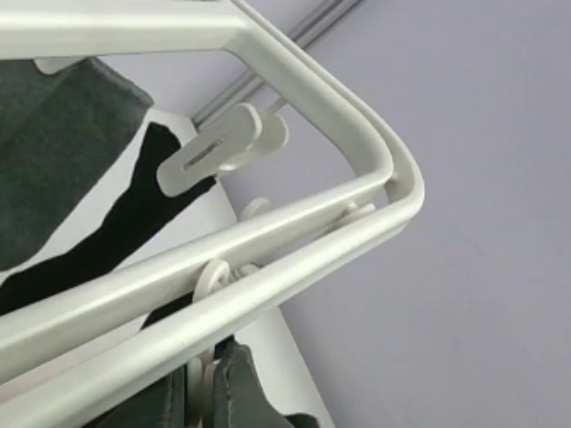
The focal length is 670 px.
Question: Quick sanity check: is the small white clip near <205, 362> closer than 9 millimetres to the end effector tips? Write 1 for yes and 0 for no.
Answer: 0

